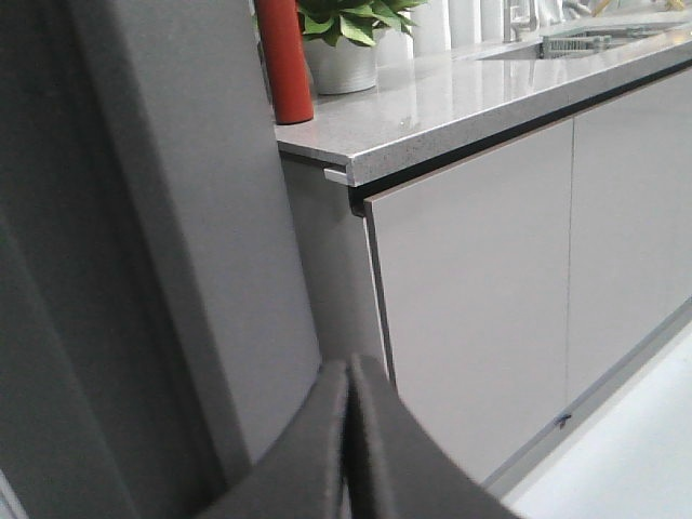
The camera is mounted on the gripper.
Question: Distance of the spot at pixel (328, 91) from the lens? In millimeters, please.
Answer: 1125 millimeters

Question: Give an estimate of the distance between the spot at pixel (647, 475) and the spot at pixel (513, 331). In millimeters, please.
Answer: 482 millimeters

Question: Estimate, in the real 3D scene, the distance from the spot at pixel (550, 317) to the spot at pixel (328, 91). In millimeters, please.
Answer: 665 millimeters

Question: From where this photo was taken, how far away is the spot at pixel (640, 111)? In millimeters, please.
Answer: 1075 millimeters

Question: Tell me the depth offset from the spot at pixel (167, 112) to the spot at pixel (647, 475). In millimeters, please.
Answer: 954 millimeters

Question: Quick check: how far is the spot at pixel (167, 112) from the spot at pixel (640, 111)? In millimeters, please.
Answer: 1113 millimeters

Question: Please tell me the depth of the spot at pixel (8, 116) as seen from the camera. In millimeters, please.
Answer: 169 millimeters

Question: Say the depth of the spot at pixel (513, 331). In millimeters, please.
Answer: 1031 millimeters

